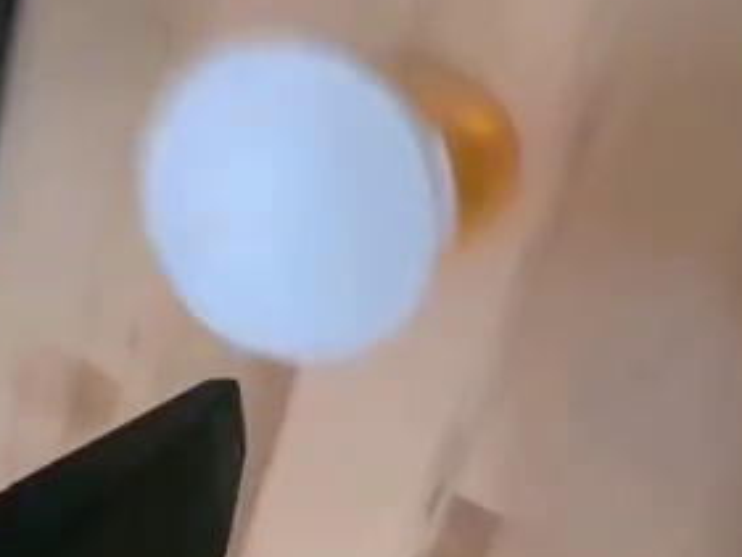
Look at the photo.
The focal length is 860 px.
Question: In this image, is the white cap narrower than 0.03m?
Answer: No.

